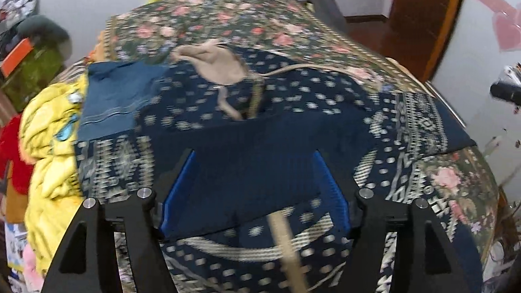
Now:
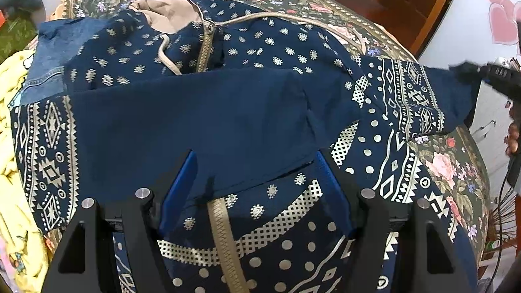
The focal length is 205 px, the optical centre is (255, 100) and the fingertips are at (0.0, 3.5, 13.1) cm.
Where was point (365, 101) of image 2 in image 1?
[381, 132]
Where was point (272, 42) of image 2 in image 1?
[305, 89]
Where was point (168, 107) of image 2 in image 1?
[235, 146]
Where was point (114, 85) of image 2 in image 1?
[187, 130]
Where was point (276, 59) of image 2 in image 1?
[310, 104]
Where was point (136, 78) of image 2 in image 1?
[205, 124]
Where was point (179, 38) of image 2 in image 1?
[236, 91]
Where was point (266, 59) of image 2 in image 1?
[302, 104]
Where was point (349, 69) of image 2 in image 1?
[367, 107]
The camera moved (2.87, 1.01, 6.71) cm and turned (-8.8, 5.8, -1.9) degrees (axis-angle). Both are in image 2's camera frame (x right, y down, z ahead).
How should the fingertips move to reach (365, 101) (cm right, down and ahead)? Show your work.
Same point in image 1: (381, 132)
Lens distortion: too large to triangulate
Depth by eye ≈ 21.6 cm
Right of the camera ≈ 13.0 cm
Down from the camera ≈ 0.2 cm
From the fingertips = (right, down, depth) − fingertips = (13.0, 0.2, 21.6) − (0.0, 3.5, 13.1) = (13.0, -3.3, 8.5) cm
Would the fingertips close on that exact spot? no
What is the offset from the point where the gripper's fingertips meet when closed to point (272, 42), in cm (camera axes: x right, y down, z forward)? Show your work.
Same point in image 1: (305, 89)
Lens distortion: too large to triangulate
Depth by eye ≈ 25.5 cm
Right of the camera ≈ 2.2 cm
Down from the camera ≈ -7.4 cm
From the fingertips = (right, down, depth) − fingertips = (2.2, -7.4, 25.5) − (0.0, 3.5, 13.1) = (2.2, -10.9, 12.4) cm
Would the fingertips close on that exact spot? no
